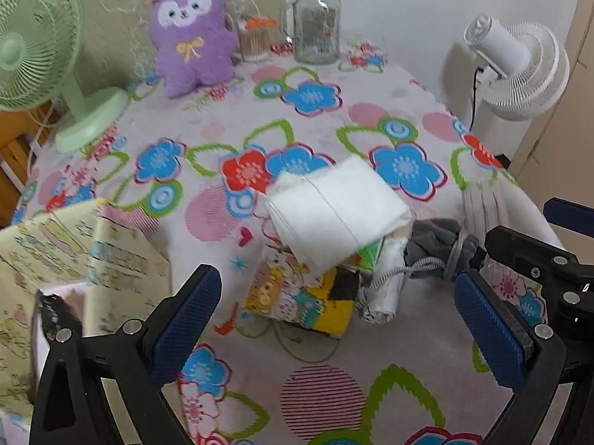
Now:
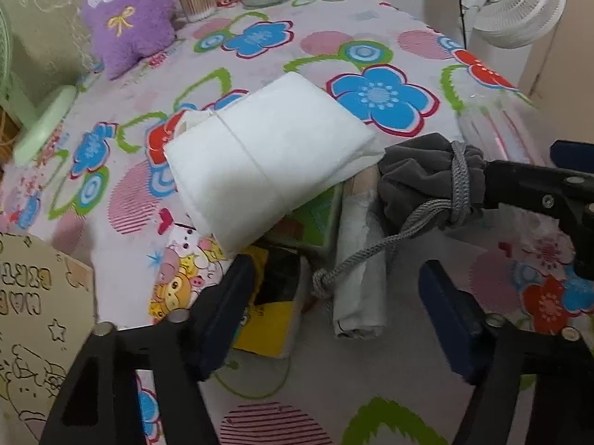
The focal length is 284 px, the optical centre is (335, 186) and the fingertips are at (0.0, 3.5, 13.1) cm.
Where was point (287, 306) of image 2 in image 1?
[350, 303]
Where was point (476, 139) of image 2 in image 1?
[471, 210]
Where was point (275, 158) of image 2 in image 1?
[353, 218]
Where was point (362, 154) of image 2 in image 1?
[400, 219]
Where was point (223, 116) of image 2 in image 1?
[315, 183]
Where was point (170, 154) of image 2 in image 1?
[277, 203]
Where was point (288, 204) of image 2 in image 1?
[358, 243]
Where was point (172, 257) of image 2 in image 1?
[264, 268]
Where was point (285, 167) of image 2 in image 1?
[359, 224]
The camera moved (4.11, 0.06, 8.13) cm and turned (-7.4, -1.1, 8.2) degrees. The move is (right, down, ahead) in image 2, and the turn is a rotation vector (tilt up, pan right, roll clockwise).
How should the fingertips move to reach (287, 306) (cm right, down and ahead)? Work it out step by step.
Same point in image 1: (350, 303)
Lens distortion: too large to triangulate
Depth by eye: about 10.6 cm
Right of the camera: about -1.9 cm
Down from the camera: about 4.8 cm
Offset = (right, down, depth) - fingertips = (-1.9, 4.8, 10.6) - (0.0, 3.5, 13.1) = (-1.9, 1.3, -2.5) cm
Would closing now pinch that exact spot? maybe
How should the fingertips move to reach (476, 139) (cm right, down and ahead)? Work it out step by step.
Same point in image 1: (471, 210)
Lens distortion: too large to triangulate
Depth by eye: about 16.3 cm
Right of the camera: about 9.0 cm
Down from the camera: about -3.0 cm
Offset = (right, down, depth) - fingertips = (9.0, -3.0, 16.3) - (0.0, 3.5, 13.1) = (9.0, -6.5, 3.2) cm
Would closing now pinch that exact spot? no
